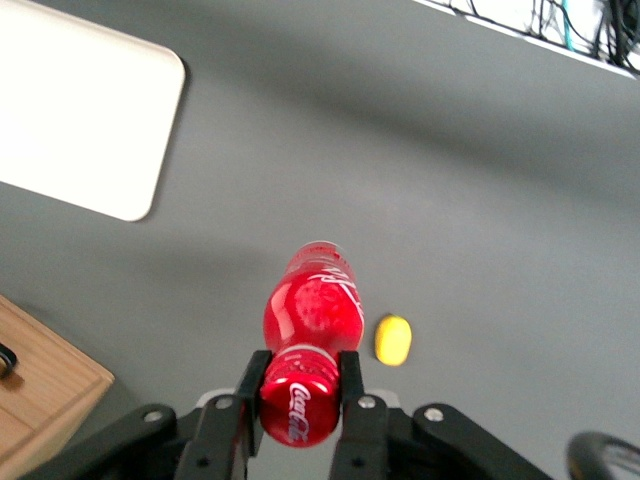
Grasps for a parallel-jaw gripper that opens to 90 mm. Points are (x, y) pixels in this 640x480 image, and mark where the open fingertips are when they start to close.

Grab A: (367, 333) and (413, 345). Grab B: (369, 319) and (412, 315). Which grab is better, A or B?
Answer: A

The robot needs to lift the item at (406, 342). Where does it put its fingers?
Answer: [[369, 334], [412, 341]]

